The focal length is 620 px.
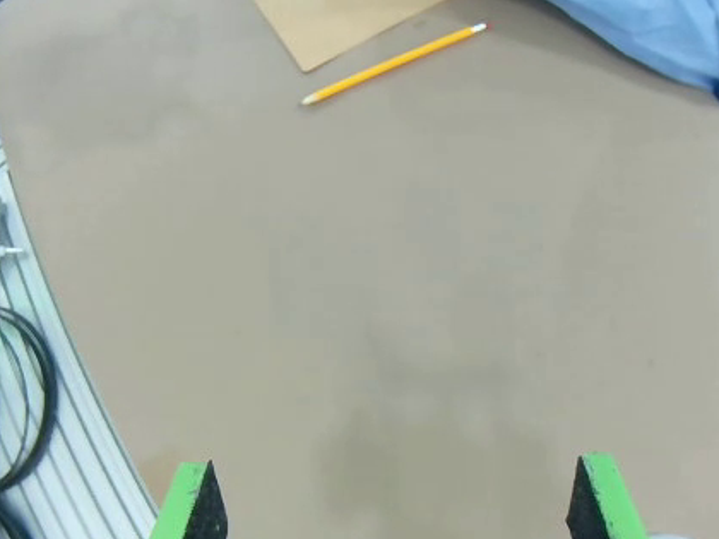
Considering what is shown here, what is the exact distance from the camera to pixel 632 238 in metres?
0.465

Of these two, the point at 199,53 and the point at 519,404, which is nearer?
the point at 519,404

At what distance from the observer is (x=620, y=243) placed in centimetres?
46.6

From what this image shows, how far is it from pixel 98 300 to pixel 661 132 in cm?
50.9

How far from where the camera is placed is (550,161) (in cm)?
49.0

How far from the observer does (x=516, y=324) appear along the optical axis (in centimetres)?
46.1

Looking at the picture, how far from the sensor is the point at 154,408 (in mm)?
480

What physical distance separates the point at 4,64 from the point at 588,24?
24.14 inches

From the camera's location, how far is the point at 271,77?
54.4cm

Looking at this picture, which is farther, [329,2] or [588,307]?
[329,2]

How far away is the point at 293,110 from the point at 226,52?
9.9 cm

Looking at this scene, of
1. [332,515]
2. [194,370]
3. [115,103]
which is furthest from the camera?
[115,103]

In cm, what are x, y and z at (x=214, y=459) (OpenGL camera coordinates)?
(-11.5, -14.7, -46.3)

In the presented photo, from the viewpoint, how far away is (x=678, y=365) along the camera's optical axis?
1.428ft

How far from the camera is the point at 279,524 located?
0.444m

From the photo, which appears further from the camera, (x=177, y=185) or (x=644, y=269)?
(x=177, y=185)

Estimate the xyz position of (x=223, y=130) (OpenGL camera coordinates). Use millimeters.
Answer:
(-121, 123, -536)

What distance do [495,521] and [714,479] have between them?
17.8cm

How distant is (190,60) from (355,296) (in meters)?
0.284

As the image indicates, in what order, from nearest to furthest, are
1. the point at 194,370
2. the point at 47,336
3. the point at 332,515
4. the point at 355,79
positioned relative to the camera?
the point at 332,515, the point at 194,370, the point at 355,79, the point at 47,336

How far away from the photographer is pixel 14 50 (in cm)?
60.8

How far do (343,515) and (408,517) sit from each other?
0.160 ft

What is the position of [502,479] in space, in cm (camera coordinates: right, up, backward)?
(10.4, -15.5, -43.2)
